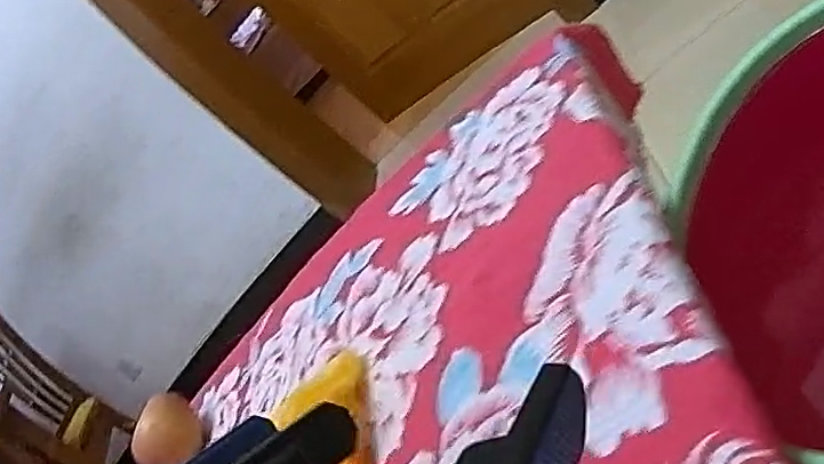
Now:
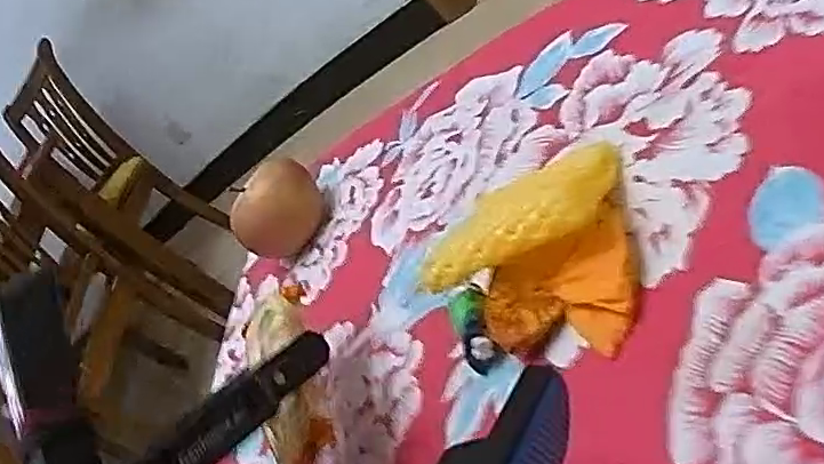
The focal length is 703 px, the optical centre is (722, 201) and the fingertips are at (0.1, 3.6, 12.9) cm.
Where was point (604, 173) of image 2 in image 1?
[345, 377]
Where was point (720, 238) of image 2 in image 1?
[420, 418]
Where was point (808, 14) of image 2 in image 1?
[490, 205]
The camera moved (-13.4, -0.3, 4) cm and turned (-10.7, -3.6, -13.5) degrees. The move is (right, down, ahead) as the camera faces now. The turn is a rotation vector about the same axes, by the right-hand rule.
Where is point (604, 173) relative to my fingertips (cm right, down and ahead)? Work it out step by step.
Match in image 1: (345, 377)
Lens distortion: too large to triangulate
Depth by eye ≈ 30.1 cm
Right of the camera = (x - centre x) × depth / focal length = (604 - 722) × 30.1 / 703 = -5.1 cm
Down from the camera = (y - centre y) × depth / focal length = (173 - 201) × 30.1 / 703 = -1.2 cm
From the fingertips = (right, down, depth) - fingertips = (-5.1, -1.2, 30.1) - (0.1, 3.6, 12.9) = (-5.2, -4.8, 17.2) cm
Would the fingertips close on that exact spot? no
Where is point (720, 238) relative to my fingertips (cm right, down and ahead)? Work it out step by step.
Match in image 1: (420, 418)
Lens distortion: too large to triangulate
Depth by eye ≈ 27.5 cm
Right of the camera = (x - centre x) × depth / focal length = (720 - 722) × 27.5 / 703 = -0.1 cm
Down from the camera = (y - centre y) × depth / focal length = (238 - 201) × 27.5 / 703 = 1.4 cm
From the fingertips = (right, down, depth) - fingertips = (-0.1, 1.4, 27.5) - (0.1, 3.6, 12.9) = (-0.2, -2.2, 14.6) cm
Would the fingertips close on that exact spot? no
